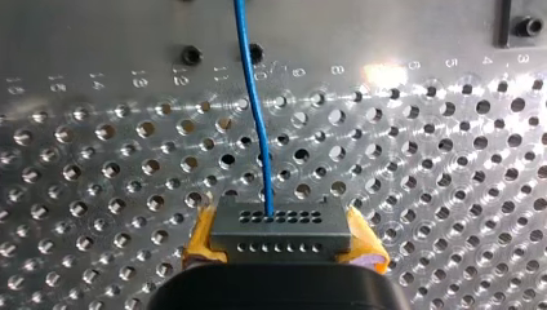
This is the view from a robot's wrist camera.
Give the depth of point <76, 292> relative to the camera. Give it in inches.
Roughly 9 inches from the viewpoint.

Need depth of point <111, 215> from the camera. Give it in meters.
0.21 meters.

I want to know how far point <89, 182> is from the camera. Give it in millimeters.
I'd say 205 millimeters.

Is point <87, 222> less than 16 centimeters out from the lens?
No.

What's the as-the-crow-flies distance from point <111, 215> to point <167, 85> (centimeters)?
I get 8 centimeters.

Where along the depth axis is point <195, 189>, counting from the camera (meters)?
Looks like 0.21 meters.

